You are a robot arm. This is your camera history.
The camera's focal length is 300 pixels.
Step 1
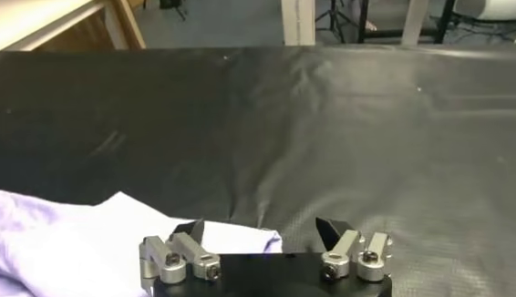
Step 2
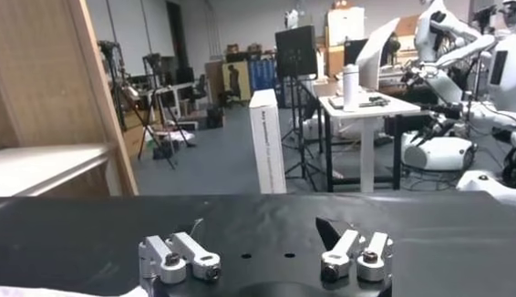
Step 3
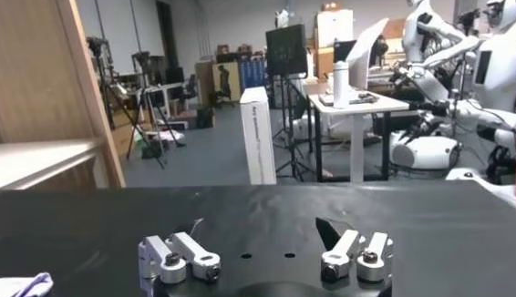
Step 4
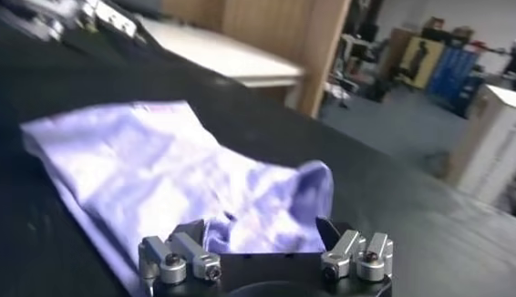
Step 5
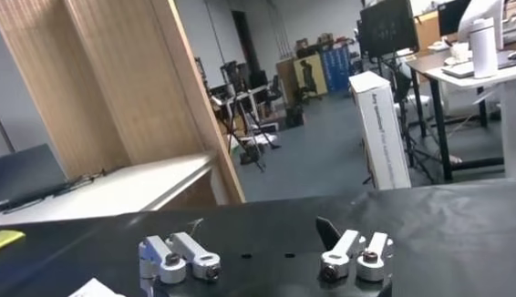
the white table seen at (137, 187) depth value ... 115.6 centimetres.
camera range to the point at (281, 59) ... 748.0 centimetres.
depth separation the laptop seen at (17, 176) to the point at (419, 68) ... 50.4 centimetres.
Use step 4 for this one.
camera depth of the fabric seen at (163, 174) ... 27.4 centimetres.
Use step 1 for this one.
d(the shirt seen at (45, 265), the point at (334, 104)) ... 33.1 centimetres.
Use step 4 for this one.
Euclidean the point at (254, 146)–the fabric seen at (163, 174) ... 20.3 centimetres.
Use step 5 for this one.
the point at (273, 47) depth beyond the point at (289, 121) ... 186.5 centimetres.
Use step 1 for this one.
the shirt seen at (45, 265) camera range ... 22.1 centimetres.
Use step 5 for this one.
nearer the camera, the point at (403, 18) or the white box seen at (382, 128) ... The white box seen at (382, 128).
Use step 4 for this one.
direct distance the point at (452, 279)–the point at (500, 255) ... 10.4 centimetres.
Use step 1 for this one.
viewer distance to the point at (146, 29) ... 304.7 centimetres.
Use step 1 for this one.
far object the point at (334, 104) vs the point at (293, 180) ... The point at (334, 104).
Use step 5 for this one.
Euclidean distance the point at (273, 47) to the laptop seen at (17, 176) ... 673.1 centimetres.
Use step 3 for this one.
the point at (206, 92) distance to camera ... 721.5 centimetres.
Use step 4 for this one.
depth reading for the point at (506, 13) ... 604.5 centimetres.
